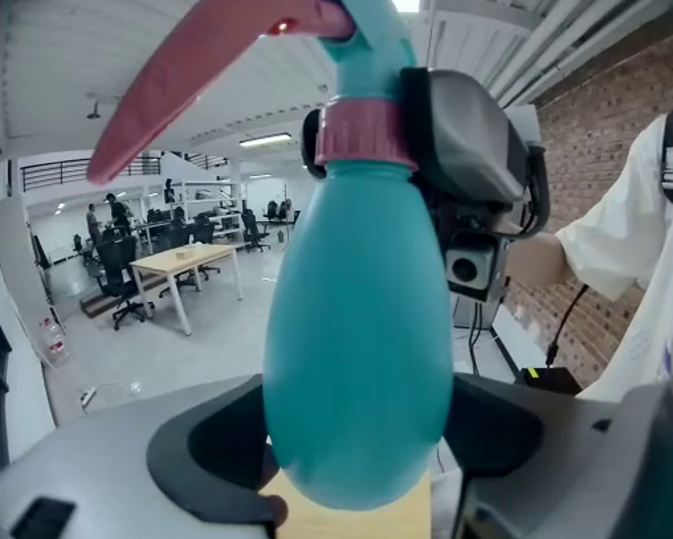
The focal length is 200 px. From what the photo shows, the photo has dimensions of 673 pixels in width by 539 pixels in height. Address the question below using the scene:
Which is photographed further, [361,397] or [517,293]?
[517,293]

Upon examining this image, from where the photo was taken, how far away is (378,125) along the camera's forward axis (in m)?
0.046

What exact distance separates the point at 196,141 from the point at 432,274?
511.1cm

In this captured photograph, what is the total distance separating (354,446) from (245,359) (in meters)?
1.989

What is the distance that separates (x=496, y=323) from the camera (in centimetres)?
192.6

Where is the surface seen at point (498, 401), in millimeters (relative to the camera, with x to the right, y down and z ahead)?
(44, 37, 39)

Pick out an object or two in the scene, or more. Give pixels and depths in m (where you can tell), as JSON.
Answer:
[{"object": "pink collar", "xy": [362, 130], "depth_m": 0.047}, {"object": "bottle", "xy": [354, 323], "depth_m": 0.049}, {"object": "pink trigger", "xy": [195, 70]}]

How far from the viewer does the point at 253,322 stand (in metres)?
2.213

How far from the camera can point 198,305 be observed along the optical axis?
246.9cm

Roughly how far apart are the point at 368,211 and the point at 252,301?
2894mm

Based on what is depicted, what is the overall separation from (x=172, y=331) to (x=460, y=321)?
11.061ft

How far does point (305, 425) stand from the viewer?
0.168 feet

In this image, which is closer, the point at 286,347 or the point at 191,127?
the point at 286,347

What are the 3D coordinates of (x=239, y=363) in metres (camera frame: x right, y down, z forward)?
(-0.889, 0.838, 1.618)

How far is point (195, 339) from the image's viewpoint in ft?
6.038

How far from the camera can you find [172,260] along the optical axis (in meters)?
1.882

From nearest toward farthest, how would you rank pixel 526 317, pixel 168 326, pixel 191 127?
pixel 526 317, pixel 168 326, pixel 191 127

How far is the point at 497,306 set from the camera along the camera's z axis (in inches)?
76.08
